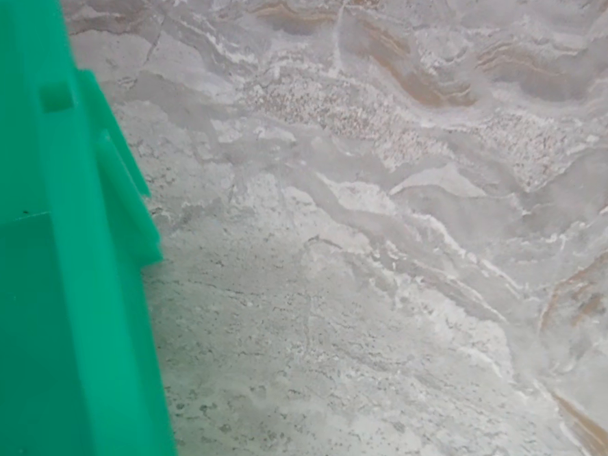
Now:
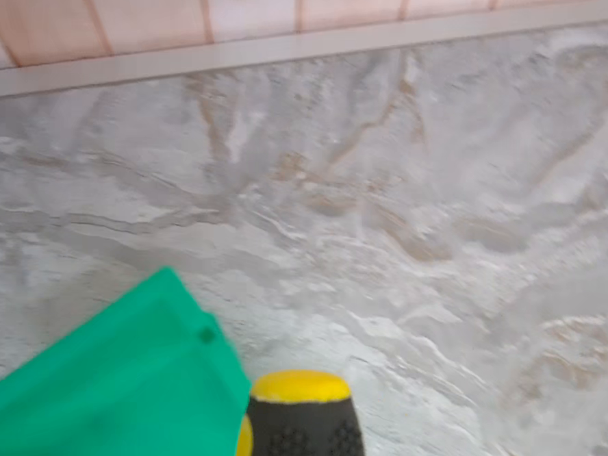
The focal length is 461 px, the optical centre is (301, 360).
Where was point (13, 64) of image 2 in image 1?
out of view
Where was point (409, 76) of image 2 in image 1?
out of view
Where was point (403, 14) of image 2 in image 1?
out of view
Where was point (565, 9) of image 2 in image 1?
out of view
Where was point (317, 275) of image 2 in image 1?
[269, 116]
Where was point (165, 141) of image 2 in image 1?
out of view
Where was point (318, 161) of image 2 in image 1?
out of view
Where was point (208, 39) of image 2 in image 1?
out of view
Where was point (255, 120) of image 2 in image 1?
out of view
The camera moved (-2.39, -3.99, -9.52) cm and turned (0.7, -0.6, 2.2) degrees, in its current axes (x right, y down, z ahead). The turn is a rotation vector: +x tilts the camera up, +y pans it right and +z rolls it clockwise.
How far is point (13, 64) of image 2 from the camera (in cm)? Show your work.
In image 1: out of view, so can't triangulate
Depth ≈ 32.2 cm
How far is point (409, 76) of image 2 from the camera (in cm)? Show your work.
In image 1: out of view, so can't triangulate
Depth ≈ 30.7 cm
